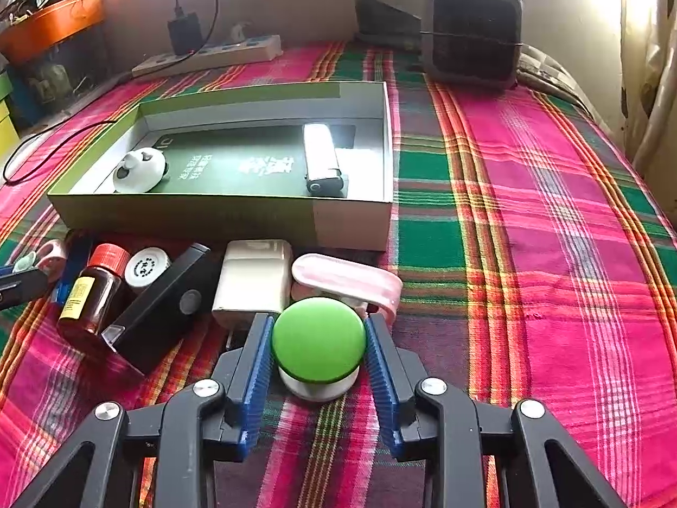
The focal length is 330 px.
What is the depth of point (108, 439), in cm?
5.3
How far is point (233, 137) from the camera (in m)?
0.272
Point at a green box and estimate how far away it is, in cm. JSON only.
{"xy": [246, 134], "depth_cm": 27.3}
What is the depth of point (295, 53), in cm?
45.5
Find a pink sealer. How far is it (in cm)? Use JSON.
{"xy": [366, 288], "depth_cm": 13.6}
